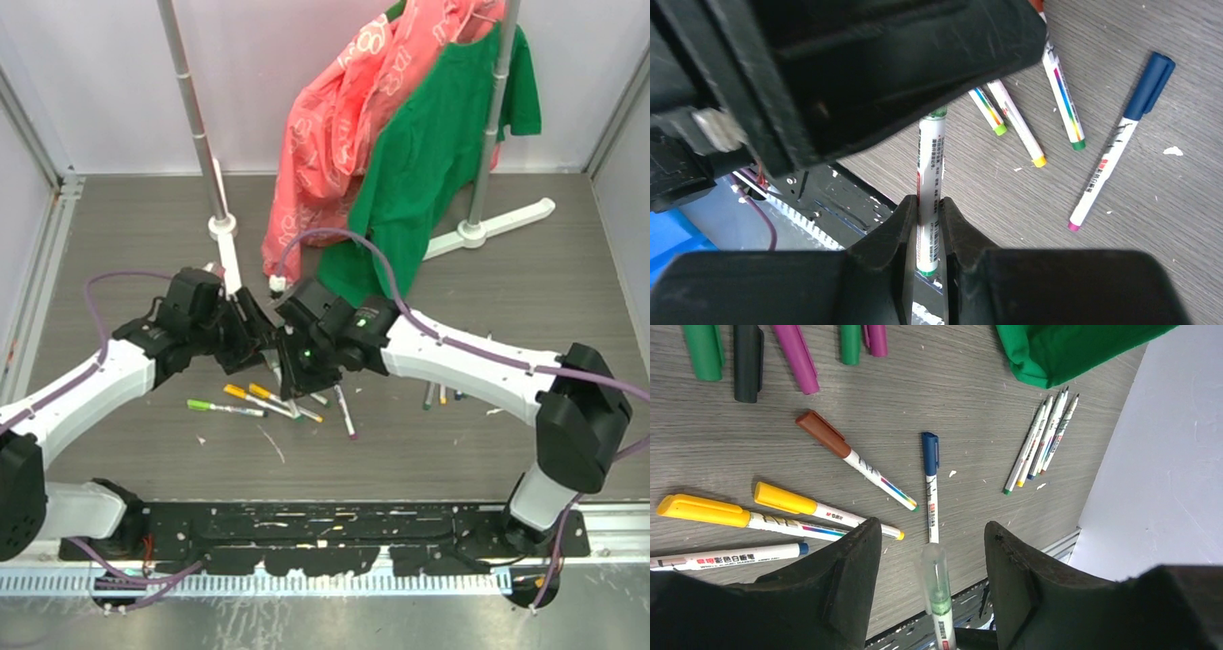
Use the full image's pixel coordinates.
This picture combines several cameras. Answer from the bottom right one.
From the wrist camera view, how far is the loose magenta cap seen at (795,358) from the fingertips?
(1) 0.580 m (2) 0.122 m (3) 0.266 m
2
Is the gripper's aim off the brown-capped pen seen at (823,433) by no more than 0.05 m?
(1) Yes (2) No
2
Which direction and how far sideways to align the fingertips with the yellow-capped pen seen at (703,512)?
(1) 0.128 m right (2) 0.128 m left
2
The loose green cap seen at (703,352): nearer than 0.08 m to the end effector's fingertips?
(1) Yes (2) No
2
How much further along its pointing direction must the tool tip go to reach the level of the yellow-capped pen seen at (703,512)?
0.012 m
